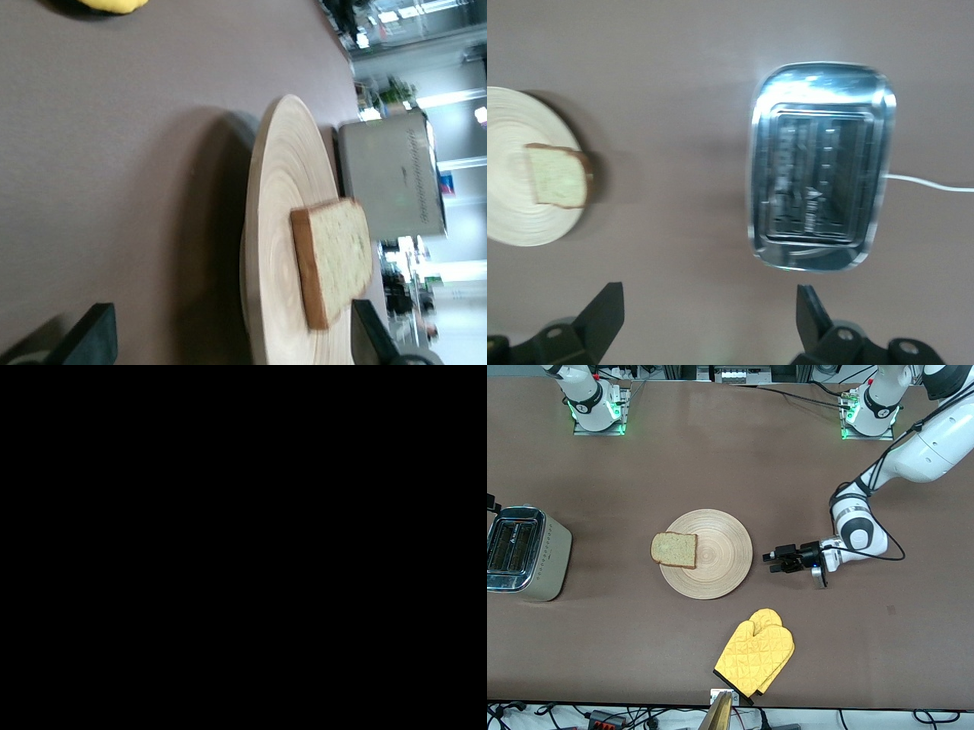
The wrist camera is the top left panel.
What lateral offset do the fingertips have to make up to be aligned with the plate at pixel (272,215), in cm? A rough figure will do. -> 2 cm right
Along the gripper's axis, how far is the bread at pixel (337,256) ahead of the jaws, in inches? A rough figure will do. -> 9 in
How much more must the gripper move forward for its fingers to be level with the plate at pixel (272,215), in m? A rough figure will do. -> 0.14 m
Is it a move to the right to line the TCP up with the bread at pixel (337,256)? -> yep
